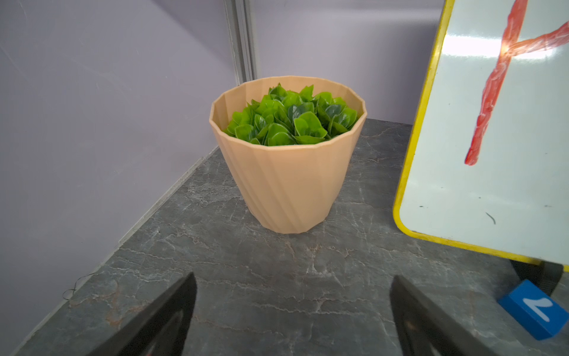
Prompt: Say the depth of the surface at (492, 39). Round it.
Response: 15 cm, roughly.

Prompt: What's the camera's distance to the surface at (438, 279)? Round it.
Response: 19 cm from the camera.

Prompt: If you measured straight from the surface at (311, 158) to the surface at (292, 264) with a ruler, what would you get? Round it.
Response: It comes to 12 cm.

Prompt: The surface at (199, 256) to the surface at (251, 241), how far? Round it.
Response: 6 cm

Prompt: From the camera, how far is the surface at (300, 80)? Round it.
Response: Roughly 23 cm from the viewpoint.

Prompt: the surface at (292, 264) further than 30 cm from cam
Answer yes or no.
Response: no

